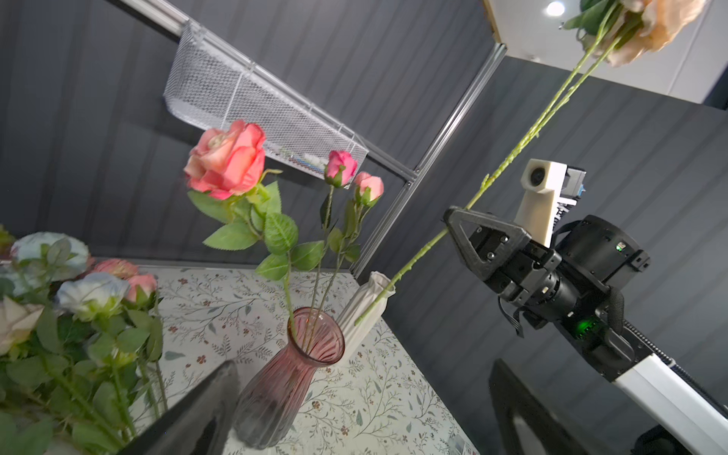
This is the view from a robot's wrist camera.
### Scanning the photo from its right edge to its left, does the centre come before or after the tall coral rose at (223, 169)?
Before

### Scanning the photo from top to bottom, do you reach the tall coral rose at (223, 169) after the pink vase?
No

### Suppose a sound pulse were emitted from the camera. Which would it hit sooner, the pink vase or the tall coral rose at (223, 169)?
The tall coral rose

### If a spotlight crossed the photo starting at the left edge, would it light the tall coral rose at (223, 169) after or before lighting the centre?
Before

